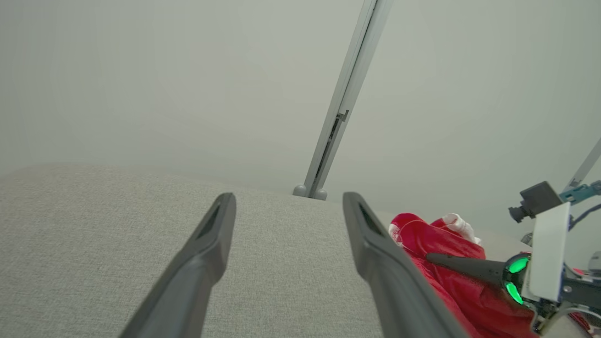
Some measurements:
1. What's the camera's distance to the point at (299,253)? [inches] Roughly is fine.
14 in.
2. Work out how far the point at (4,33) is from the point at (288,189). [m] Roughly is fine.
About 0.84 m, straight-line.
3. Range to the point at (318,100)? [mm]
788 mm or so.
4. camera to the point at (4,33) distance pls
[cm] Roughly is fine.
61 cm.
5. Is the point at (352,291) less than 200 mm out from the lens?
no
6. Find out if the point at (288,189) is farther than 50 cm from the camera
yes
